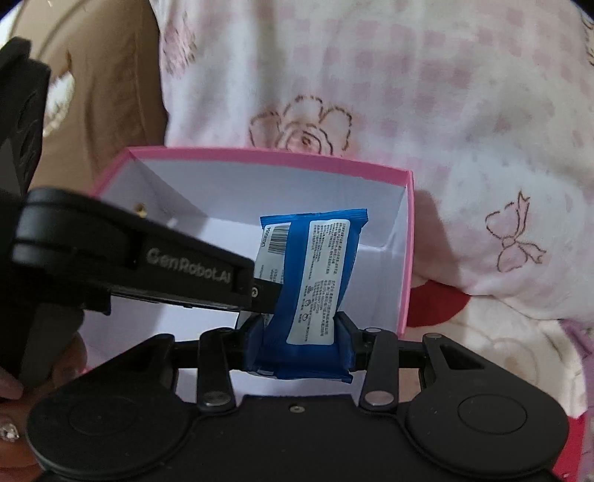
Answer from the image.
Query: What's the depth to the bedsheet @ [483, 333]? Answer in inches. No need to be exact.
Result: Relative to the camera, the bedsheet @ [483, 333] sits at a depth of 9 inches.
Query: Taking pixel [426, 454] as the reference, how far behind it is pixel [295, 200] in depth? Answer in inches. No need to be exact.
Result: The depth gap between pixel [426, 454] and the farther pixel [295, 200] is 8 inches.
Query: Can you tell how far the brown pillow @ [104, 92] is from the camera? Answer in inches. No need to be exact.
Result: Measured from the camera, the brown pillow @ [104, 92] is 9 inches away.
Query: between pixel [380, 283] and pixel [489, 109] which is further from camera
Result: In this photo, of pixel [380, 283] and pixel [489, 109], the more distant one is pixel [380, 283].
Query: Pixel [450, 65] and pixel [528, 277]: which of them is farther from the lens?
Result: From the camera's viewpoint, the farther of pixel [450, 65] and pixel [528, 277] is pixel [528, 277].
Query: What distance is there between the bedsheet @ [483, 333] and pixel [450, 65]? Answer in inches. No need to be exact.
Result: The distance from the bedsheet @ [483, 333] to pixel [450, 65] is 10 inches.
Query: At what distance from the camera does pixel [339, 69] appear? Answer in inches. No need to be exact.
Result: The picture puts pixel [339, 69] at a depth of 7 inches.
